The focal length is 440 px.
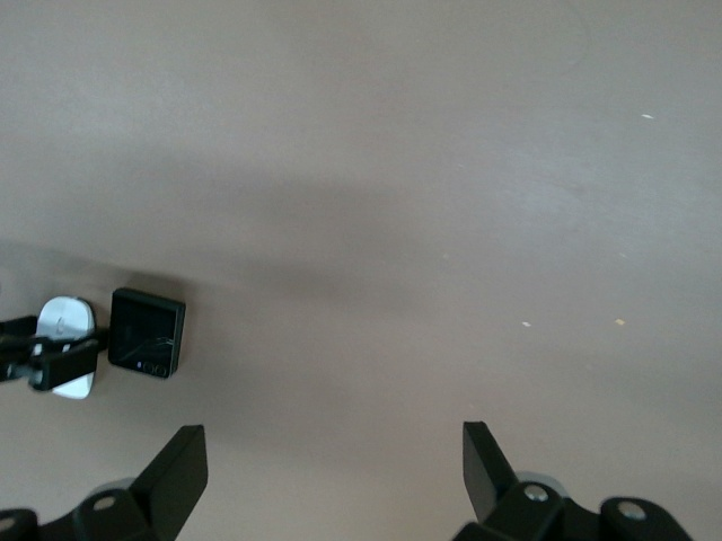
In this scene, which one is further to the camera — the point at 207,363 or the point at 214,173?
the point at 207,363

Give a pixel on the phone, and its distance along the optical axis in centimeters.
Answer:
(147, 334), 44.0 centimeters

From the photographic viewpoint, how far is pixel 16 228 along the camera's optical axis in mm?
454

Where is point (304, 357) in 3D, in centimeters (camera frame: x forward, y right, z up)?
(43.9, -6.0, -8.6)

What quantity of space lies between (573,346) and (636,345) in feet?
0.180

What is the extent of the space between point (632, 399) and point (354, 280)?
0.927ft

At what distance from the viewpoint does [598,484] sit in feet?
1.393

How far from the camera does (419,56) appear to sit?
36.9 centimetres

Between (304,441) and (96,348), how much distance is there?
0.234 m

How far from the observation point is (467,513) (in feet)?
1.475

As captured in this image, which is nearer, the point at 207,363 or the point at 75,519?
the point at 75,519

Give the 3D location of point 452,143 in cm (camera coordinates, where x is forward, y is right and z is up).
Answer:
(38.0, 7.8, 11.2)

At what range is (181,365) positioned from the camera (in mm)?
461

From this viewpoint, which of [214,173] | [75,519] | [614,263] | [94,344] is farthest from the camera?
[94,344]

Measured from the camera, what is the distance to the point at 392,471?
0.452 m

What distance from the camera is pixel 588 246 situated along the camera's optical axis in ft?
1.253

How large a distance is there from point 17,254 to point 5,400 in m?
0.180

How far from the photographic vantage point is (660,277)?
0.379 m
